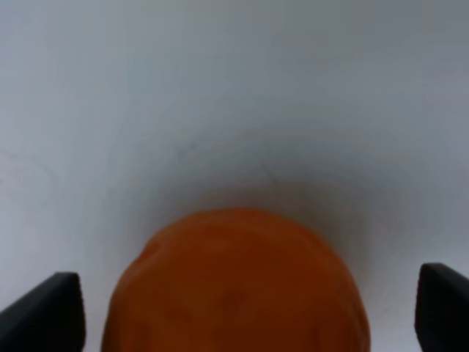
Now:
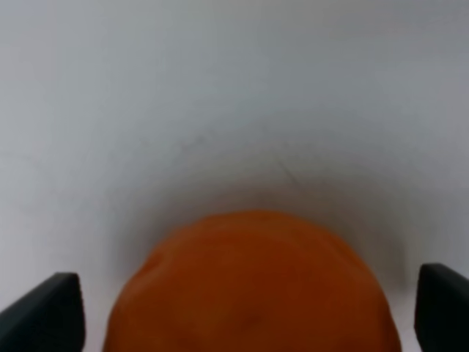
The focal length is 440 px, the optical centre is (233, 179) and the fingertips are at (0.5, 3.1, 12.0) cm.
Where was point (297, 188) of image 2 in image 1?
[277, 189]
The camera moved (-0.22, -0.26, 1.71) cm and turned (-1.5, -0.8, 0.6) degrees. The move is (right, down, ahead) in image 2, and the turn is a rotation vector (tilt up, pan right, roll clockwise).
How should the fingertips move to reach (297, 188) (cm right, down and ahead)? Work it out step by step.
Same point in image 1: (277, 189)
Lens distortion: small
Corrected for the turn = (277, 189) rotated by (1.5, 0.8, -0.6) degrees = (283, 177)
Disparity in x = 283 - 297 = -14 px
Pixels from centre = 283 - 233 = 50 px
Depth = (focal length × move right - pixels from centre × move ahead) / disparity = (440 × (-0.22) - 50 × 1.71) / (-14) = (-96.8 - 85.5) / (-14) = -182.3 / (-14) = 13.0 cm
Right of the camera = (x - centre x) × depth / focal length = (297 - 233) × 13.0 / 440 = 1.9 cm
Down from the camera = (y - centre y) × depth / focal length = (188 - 179) × 13.0 / 440 = 0.3 cm
Offset = (right, down, depth) - fingertips = (1.9, 0.3, 13.0) - (0.5, 3.1, 12.0) = (1.4, -2.8, 1.0) cm
Would closing now pinch that exact spot? no
